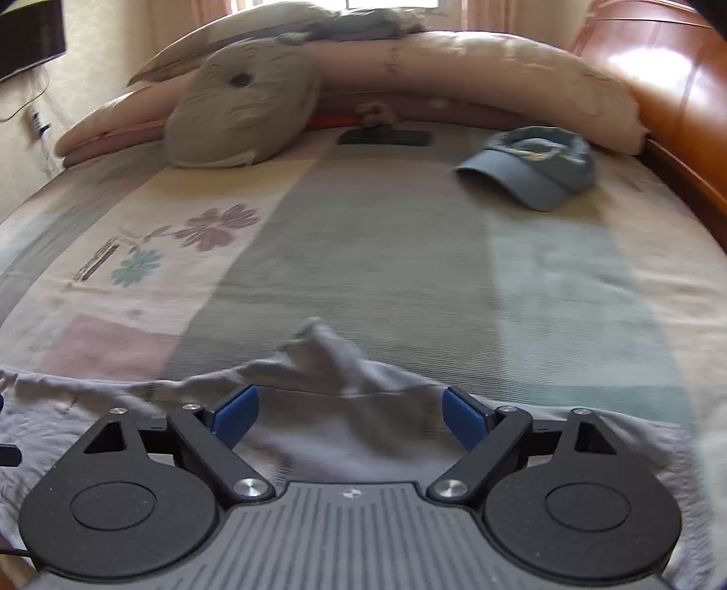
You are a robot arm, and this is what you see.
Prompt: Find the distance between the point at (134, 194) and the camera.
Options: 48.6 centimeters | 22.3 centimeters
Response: 48.6 centimeters

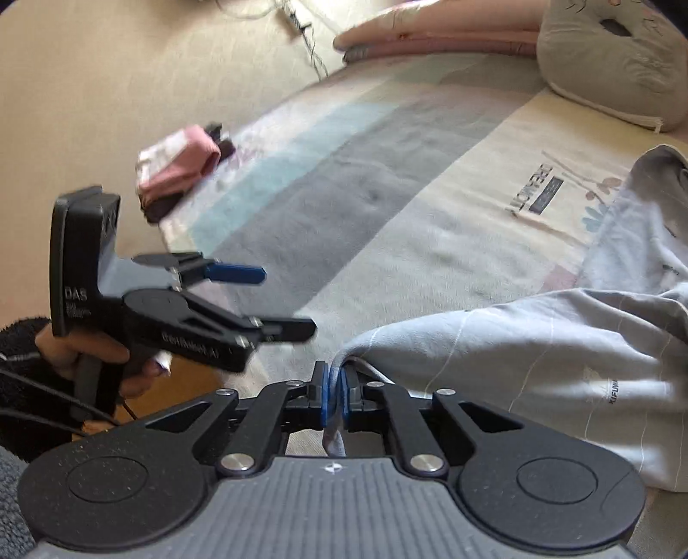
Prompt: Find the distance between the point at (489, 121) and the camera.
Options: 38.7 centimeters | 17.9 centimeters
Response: 38.7 centimeters

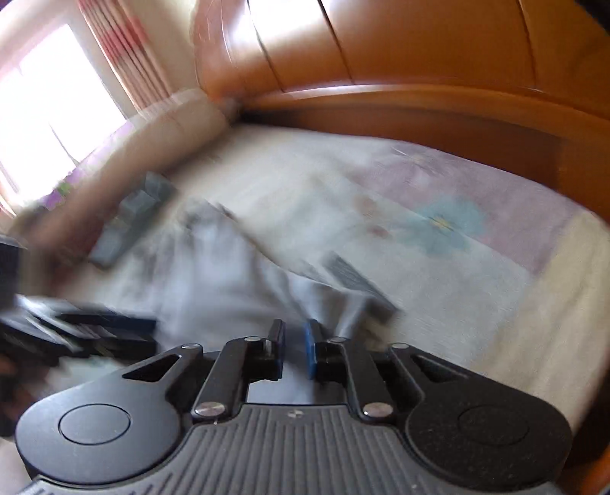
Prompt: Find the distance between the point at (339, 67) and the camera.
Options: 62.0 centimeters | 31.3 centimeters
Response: 31.3 centimeters

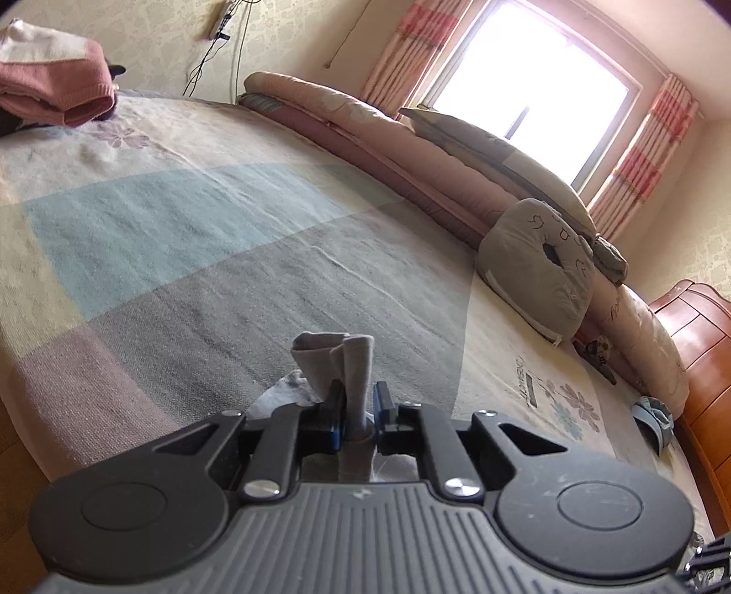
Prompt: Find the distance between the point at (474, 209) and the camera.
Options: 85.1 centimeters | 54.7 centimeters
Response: 85.1 centimeters

